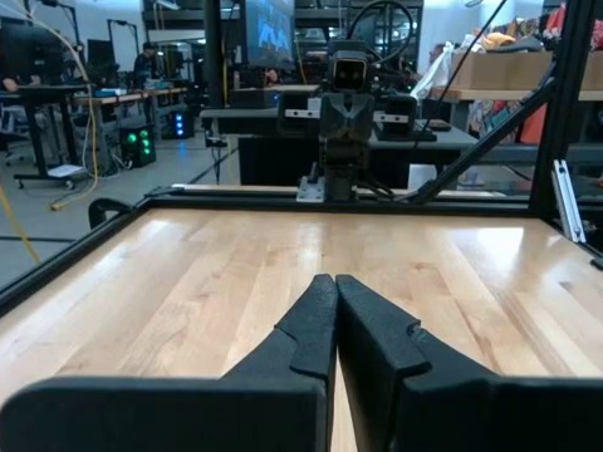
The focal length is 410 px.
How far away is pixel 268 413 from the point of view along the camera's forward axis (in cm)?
3.5

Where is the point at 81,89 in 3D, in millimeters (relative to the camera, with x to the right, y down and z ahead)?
(-2043, -1263, 3749)

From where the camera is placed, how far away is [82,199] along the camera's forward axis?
3.620m

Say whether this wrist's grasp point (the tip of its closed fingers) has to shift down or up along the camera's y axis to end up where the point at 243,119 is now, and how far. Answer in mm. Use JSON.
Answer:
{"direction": "up", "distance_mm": 326}

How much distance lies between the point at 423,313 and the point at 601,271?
0.930 ft

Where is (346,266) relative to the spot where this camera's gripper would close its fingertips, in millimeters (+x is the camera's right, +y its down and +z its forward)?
(51, 35, 442)

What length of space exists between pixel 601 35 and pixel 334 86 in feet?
7.802

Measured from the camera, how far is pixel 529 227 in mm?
691

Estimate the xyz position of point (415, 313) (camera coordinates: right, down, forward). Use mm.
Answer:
(124, 95, 442)

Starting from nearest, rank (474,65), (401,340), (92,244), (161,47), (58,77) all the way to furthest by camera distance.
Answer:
(401,340) < (92,244) < (474,65) < (58,77) < (161,47)

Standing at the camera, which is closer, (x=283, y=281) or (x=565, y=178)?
(x=283, y=281)

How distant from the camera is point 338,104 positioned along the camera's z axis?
541 millimetres

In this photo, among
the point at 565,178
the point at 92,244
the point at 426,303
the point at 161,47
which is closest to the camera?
the point at 426,303

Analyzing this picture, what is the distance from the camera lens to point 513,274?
0.528m

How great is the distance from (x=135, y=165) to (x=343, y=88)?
4234mm

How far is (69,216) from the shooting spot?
321.3cm

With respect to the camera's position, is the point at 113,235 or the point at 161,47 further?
the point at 161,47

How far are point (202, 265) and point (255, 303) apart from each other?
12.9 cm

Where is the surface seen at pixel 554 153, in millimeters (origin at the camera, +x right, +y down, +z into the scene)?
(444, -127, 711)

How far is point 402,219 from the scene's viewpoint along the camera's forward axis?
28.84 inches

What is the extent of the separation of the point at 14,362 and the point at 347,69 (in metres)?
0.519

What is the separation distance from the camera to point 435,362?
2.43 inches

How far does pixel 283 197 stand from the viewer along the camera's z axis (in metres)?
0.821

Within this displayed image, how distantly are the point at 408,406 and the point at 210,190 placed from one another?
83.2cm

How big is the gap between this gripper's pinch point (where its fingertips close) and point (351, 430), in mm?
226

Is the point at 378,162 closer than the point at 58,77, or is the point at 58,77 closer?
the point at 378,162

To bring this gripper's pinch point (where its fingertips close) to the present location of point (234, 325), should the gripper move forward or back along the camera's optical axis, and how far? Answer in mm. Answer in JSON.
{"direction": "forward", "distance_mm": 309}
